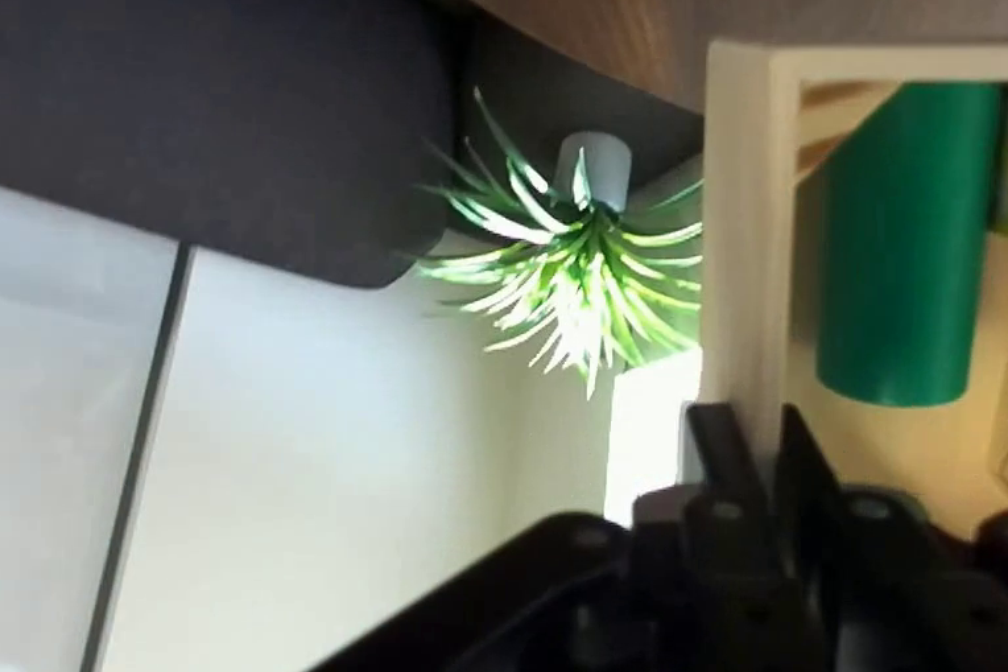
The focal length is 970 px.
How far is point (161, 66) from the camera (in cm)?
109.1
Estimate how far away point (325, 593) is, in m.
1.349
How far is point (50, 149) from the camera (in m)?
1.092
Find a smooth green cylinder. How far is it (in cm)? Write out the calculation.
Pixel: (912, 169)
Edge pixels: (824, 230), (983, 250)
Size in pixels = sqrt((983 - 824)^2 + (250 - 230)^2) = 160 px
True size: about 2.9 cm
Depth = focal length * true size / size in pixels = 970 * 2.9 / 160 = 17.6 cm
